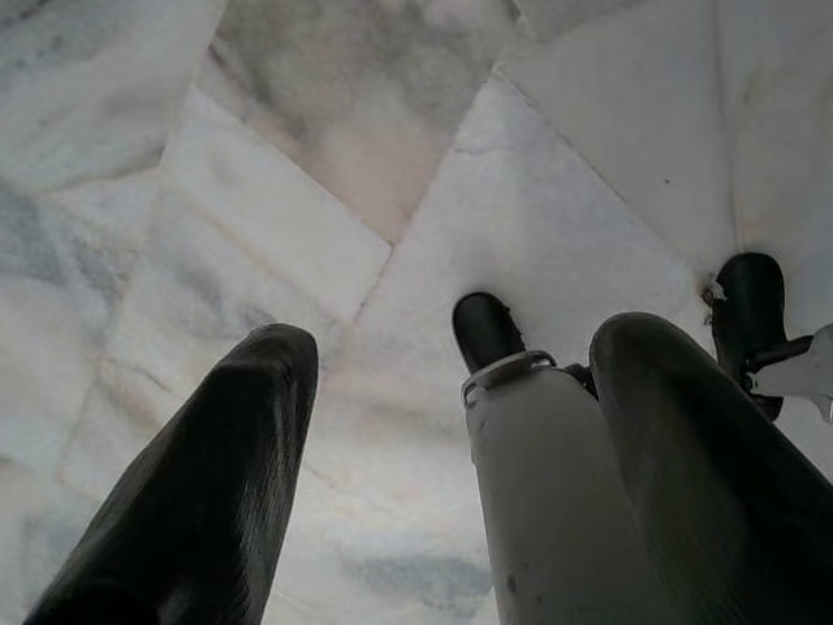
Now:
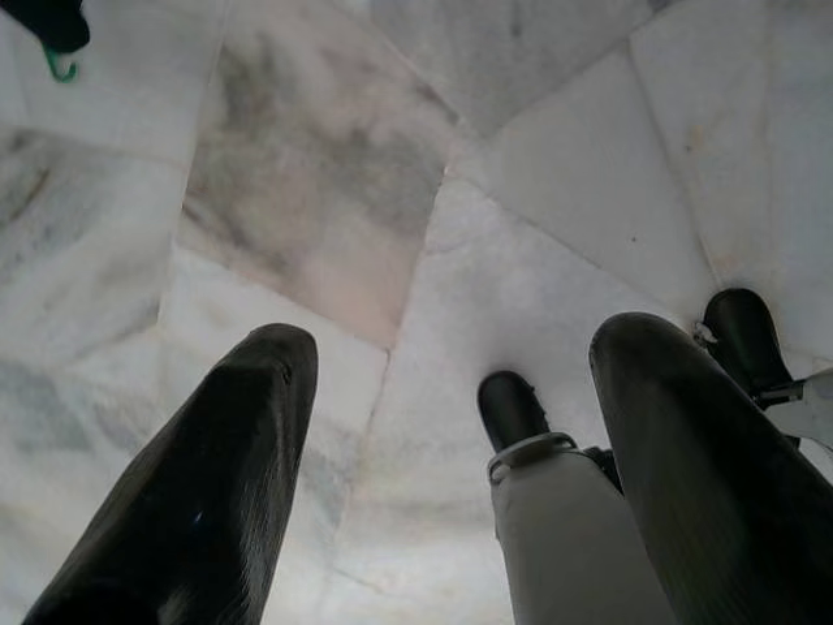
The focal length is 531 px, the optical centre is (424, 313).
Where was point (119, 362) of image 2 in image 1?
[110, 199]
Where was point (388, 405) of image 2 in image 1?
[381, 299]
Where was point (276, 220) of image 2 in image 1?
[306, 83]
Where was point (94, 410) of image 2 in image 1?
[74, 245]
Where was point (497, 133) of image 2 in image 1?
[556, 40]
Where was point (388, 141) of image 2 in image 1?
[441, 23]
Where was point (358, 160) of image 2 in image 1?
[405, 37]
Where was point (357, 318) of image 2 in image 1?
[368, 203]
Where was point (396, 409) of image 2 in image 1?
[388, 305]
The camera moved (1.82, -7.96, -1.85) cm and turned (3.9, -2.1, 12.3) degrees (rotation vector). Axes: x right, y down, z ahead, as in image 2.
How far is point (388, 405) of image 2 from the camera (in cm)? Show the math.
In image 1: (381, 299)
Lens distortion: small
Without the rotation = (381, 299) rotated by (-3.9, 2.1, -12.3) degrees = (402, 342)
Parallax in y = 342 - 405 = -63 px
Pixels from centre = 342 - 313 = 29 px
Depth = (focal length * move down - pixels from centre * move ahead) / parallax = (531 * (-7.96) - 29 * (-1.85)) / (-63) = (-4226.76 - (-53.65)) / (-63) = -4173.11 / (-63) = 66.2 cm
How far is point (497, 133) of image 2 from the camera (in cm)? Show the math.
In image 1: (556, 40)
Lens distortion: small
Without the rotation = (556, 40) rotated by (-3.9, 2.1, -12.3) degrees = (516, 59)
Parallax in y = 59 - 133 = -74 px
Pixels from centre = 59 - 313 = -254 px
Depth = (focal length * move down - pixels from centre * move ahead) / parallax = (531 * (-7.96) - (-254) * (-1.85)) / (-74) = (-4226.76 - 469.9) / (-74) = -4696.66 / (-74) = 63.5 cm
